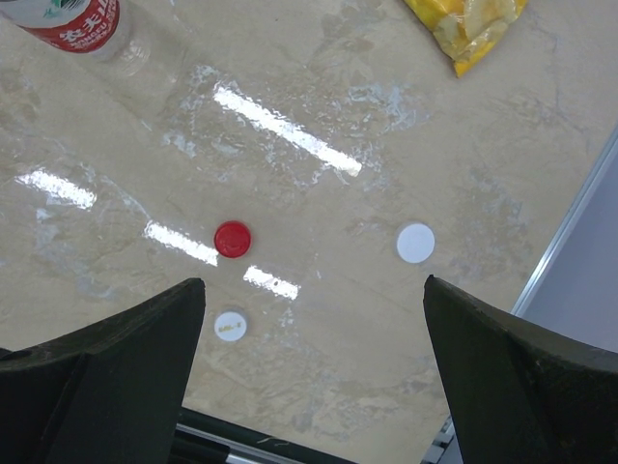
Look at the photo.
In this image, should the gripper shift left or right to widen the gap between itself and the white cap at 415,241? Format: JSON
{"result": "left"}
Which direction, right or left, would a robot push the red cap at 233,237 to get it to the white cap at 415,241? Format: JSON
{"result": "right"}
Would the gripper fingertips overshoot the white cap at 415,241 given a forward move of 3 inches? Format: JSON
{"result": false}
